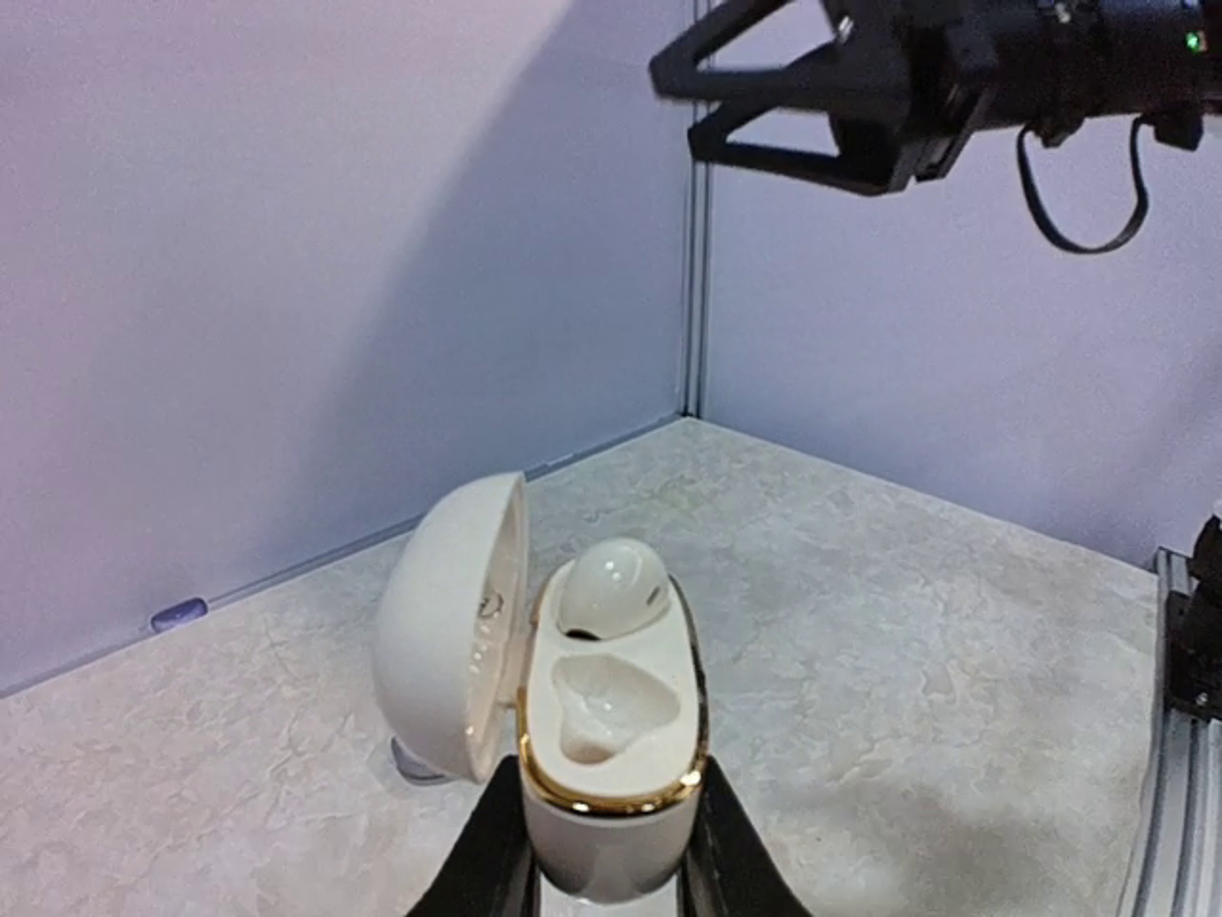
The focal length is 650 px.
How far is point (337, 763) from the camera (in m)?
0.380
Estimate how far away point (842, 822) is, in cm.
34.0
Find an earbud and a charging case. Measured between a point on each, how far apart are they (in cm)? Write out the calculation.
Earbud: at (617, 587), depth: about 8.6 cm
Charging case: at (608, 711), depth: about 7.4 cm
Offset across the image: about 1.3 cm
Depth offset = 8.6 - 7.4 = 1.2 cm
Straight-line distance = sqrt(offset across the image^2 + depth offset^2) = sqrt(1.3^2 + 1.2^2) = 1.8 cm
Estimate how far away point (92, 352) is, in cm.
41.7
